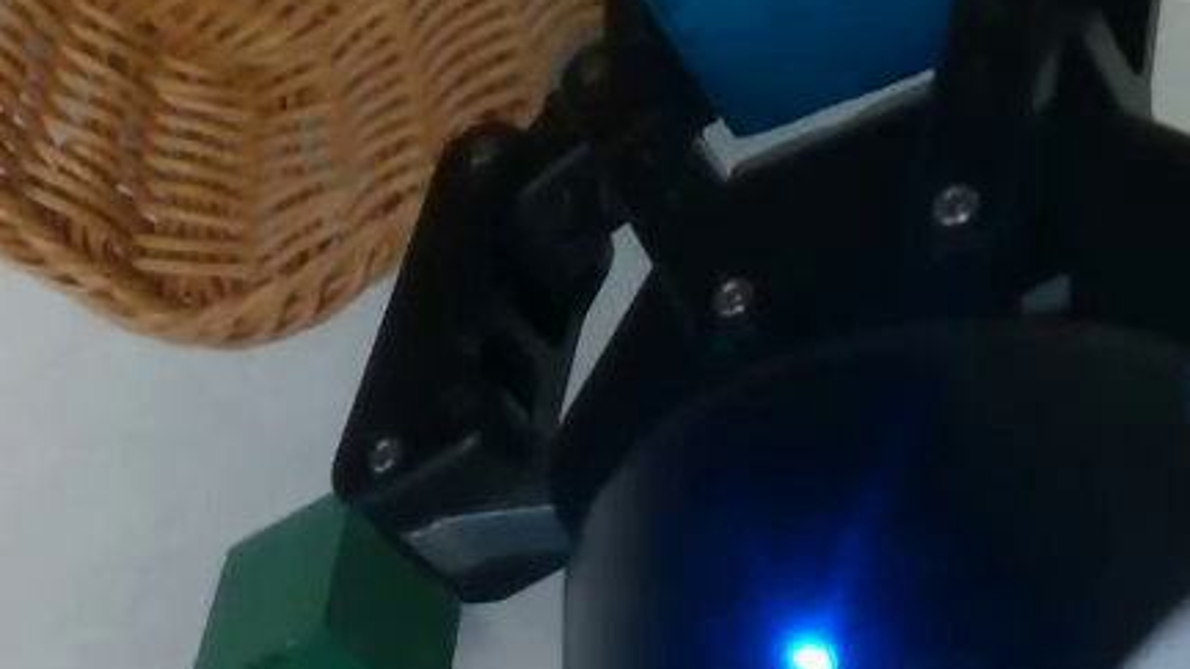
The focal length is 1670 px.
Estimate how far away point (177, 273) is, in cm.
35.8
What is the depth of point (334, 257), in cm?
34.6
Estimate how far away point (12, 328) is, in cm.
44.6
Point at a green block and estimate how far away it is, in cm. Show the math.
Pixel: (334, 634)
Endpoints: (210, 615), (458, 615)
Apparent size = 458 - 210 = 248 px
True size ≈ 6.8 cm
Distance from the camera = focal length · true size / apparent size = 1670 · 6.8 / 248 = 45.8 cm
